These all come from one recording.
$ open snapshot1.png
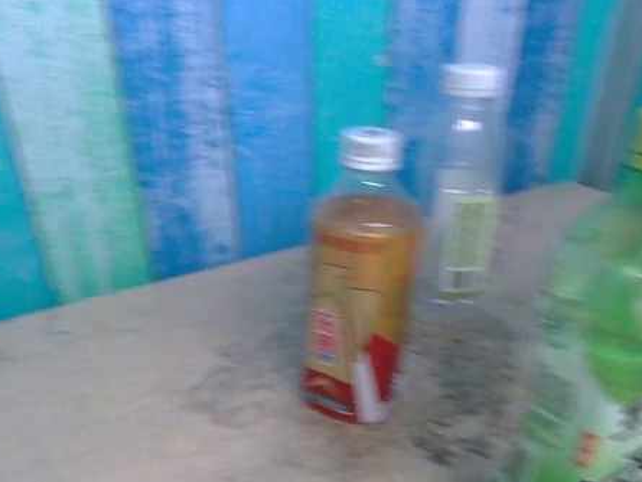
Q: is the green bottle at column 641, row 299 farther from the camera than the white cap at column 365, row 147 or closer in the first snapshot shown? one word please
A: closer
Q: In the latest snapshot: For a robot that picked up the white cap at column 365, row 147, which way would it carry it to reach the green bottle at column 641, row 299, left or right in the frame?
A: right
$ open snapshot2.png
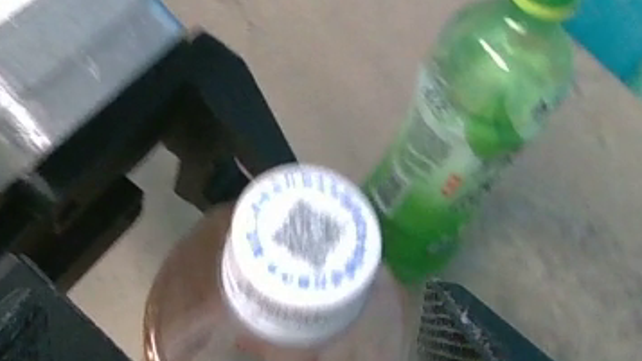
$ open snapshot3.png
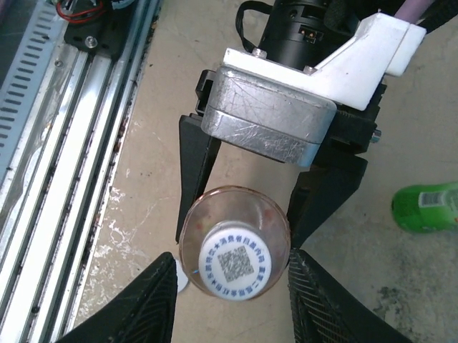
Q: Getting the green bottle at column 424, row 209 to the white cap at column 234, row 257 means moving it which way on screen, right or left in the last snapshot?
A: left
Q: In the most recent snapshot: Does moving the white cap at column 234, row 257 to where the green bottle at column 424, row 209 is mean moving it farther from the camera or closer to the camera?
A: farther
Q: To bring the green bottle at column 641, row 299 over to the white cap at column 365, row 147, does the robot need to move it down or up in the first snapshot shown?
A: up
